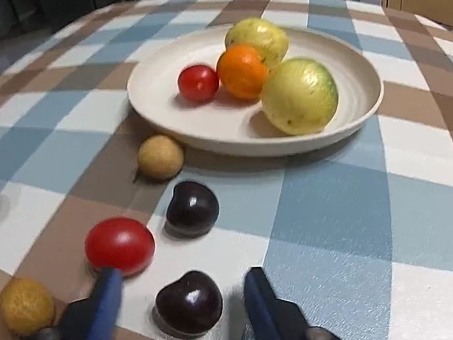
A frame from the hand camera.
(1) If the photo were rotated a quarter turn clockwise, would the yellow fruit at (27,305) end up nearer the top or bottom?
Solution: top
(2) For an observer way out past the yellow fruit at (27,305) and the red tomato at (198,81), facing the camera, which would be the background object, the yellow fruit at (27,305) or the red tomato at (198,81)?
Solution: the yellow fruit
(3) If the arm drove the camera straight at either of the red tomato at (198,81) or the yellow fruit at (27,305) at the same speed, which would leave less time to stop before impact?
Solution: the yellow fruit
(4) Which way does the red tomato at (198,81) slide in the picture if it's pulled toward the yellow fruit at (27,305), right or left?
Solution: left
